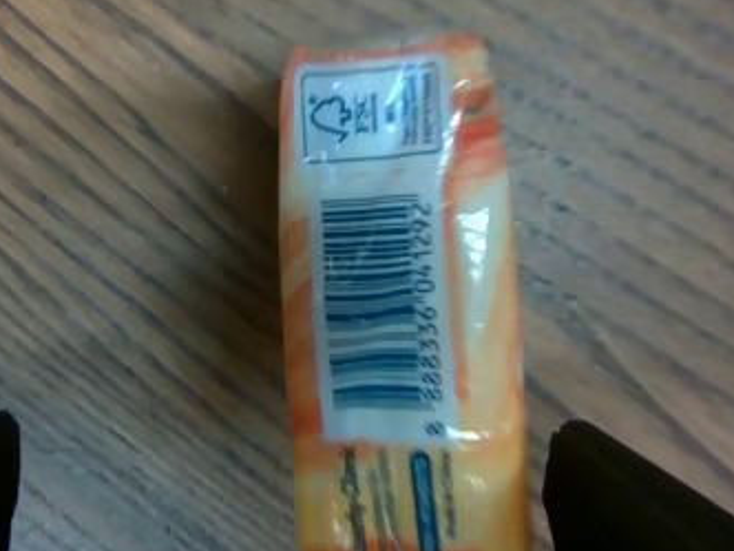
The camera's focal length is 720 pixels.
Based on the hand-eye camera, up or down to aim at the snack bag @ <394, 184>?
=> Up.
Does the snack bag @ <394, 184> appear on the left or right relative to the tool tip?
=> Right.
